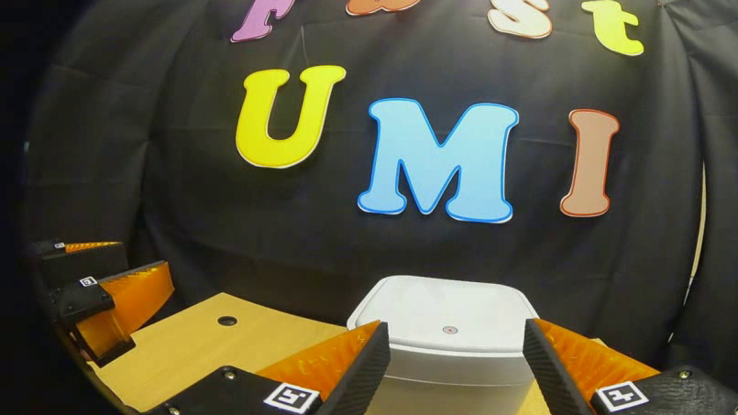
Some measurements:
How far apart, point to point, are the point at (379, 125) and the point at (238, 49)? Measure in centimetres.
roughly 57.9 centimeters

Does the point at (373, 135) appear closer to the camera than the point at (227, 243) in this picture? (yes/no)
yes

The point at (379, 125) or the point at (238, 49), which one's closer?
the point at (379, 125)

